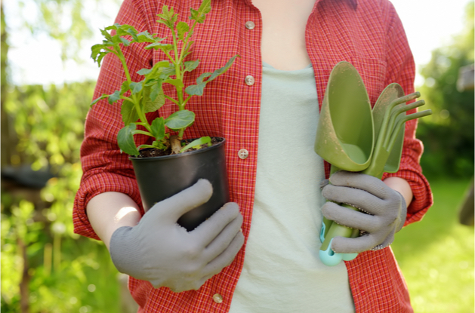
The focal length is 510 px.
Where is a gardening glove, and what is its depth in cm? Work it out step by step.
Position in the image: (177, 244)
Edges: (112, 261), (241, 223)
Span in the image = √((241 - 112)² + (261 - 223)²) = 134 px
Physical span ≈ 16.6 cm
Depth = focal length × physical span / span in the image = 510 × 16.6 / 134 = 63.2 cm
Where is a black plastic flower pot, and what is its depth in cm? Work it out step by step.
Position in the image: (183, 177)
Edges: (137, 180), (226, 179)
Span in the image = √((226 - 137)² + (180 - 179)²) = 89 px
Physical span ≈ 11.2 cm
Depth = focal length × physical span / span in the image = 510 × 11.2 / 89 = 64.2 cm
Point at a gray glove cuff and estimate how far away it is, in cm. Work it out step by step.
Position in the image: (124, 250)
Edges: (121, 227), (128, 274)
Span in the image = √((128 - 121)² + (274 - 227)²) = 48 px
Physical span ≈ 6.1 cm
Depth = focal length × physical span / span in the image = 510 × 6.1 / 48 = 64.8 cm
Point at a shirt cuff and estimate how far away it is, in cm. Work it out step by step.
Position in the image: (97, 189)
Edges: (72, 220), (128, 176)
Span in the image = √((128 - 72)² + (220 - 176)²) = 71 px
Physical span ≈ 10.2 cm
Depth = focal length × physical span / span in the image = 510 × 10.2 / 71 = 73.3 cm
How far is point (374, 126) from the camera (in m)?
0.709
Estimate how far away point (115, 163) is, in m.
0.751
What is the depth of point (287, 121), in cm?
72.5
